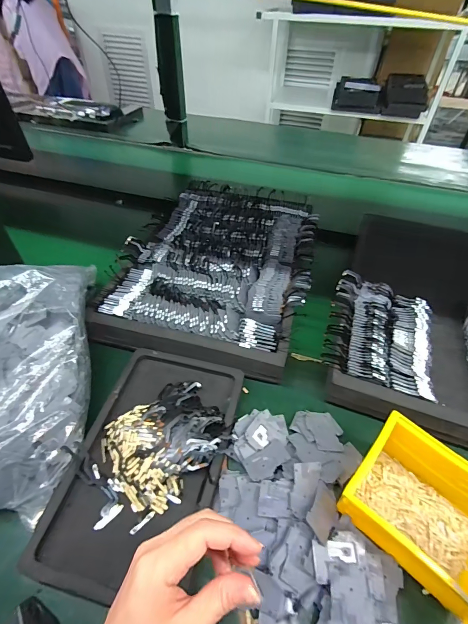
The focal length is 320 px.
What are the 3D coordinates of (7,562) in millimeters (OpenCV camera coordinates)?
(-210, 232, 296)

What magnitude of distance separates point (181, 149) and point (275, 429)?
0.94 m

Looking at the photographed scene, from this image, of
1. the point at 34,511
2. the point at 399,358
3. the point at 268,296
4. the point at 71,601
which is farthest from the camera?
the point at 268,296

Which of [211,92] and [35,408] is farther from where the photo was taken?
[211,92]

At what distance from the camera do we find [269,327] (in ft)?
1.45

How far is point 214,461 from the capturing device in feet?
1.12

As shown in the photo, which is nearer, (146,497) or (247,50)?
(146,497)

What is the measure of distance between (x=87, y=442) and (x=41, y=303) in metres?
0.18

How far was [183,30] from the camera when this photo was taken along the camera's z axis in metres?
1.69

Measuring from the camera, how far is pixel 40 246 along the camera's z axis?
560mm

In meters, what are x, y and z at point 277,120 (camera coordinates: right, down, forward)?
(0.345, -1.525, 2.540)

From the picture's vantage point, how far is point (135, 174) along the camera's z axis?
3.546 feet

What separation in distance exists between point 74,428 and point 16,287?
207 mm

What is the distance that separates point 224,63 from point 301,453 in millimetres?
2268

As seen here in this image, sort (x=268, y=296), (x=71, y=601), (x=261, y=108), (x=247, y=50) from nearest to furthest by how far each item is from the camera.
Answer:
(x=71, y=601) < (x=268, y=296) < (x=247, y=50) < (x=261, y=108)

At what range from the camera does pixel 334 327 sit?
16.89 inches

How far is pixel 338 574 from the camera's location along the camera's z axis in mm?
279

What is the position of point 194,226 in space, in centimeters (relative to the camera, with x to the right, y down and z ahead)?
(-7.6, -16.5, 61.6)

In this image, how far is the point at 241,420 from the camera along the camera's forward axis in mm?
377

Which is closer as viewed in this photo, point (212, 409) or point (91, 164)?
point (212, 409)

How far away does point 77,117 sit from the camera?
115.8 centimetres

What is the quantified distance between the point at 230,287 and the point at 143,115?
1.19 meters

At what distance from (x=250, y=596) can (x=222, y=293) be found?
357 millimetres
